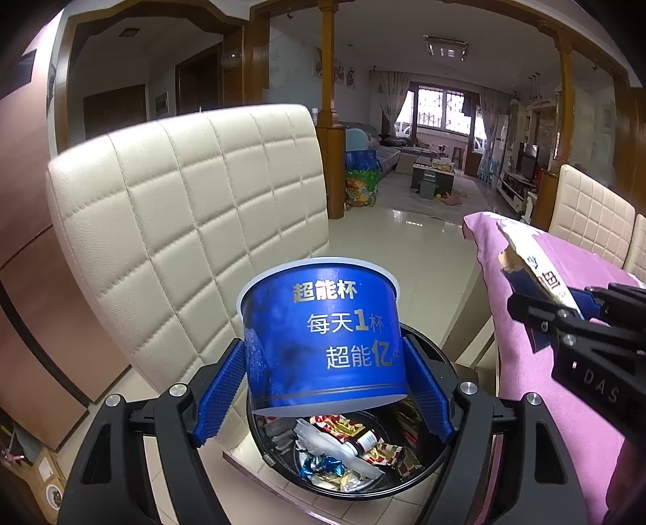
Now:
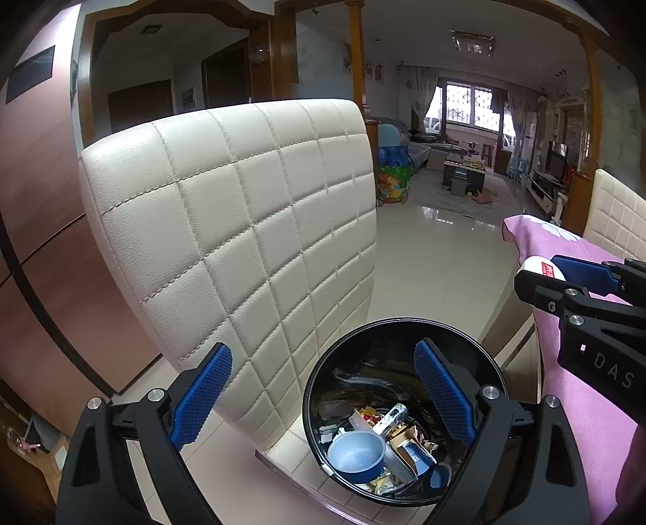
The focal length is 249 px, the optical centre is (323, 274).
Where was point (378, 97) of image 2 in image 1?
[349, 102]
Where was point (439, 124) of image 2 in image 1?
[410, 128]
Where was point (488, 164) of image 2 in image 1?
[458, 167]
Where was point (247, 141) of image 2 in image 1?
[193, 149]
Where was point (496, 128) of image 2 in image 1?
[467, 131]
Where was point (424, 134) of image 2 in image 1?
[394, 138]
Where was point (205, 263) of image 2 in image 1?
[152, 263]
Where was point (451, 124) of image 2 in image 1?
[422, 128]
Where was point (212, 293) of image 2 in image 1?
[159, 290]
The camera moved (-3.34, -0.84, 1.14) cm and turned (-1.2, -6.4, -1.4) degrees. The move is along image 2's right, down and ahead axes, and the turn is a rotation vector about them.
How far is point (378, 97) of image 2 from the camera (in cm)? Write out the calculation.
Match in image 1: (349, 102)
Lens distortion: too large to triangulate
Depth ≈ 357.2 cm
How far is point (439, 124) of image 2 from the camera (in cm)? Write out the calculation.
Match in image 1: (410, 128)
Lens distortion: too large to triangulate
Depth ≈ 435.8 cm
